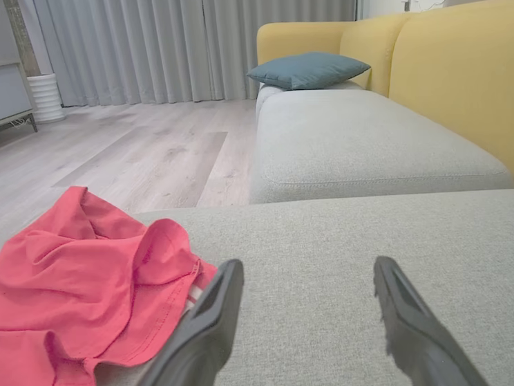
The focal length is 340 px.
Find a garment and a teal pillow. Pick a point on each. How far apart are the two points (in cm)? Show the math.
Garment: pixel (72, 306), depth: about 26.8 cm
Teal pillow: pixel (311, 70), depth: about 162.2 cm
Gap in the image plane: about 89.2 cm
Depth gap = 162.2 - 26.8 = 135.4 cm
Distance = sqrt(gap in the image plane^2 + depth gap^2) = sqrt(89.2^2 + 135.4^2) = 162.1 cm
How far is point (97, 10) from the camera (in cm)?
304.4
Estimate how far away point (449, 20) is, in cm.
105.9
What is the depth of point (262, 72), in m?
1.753
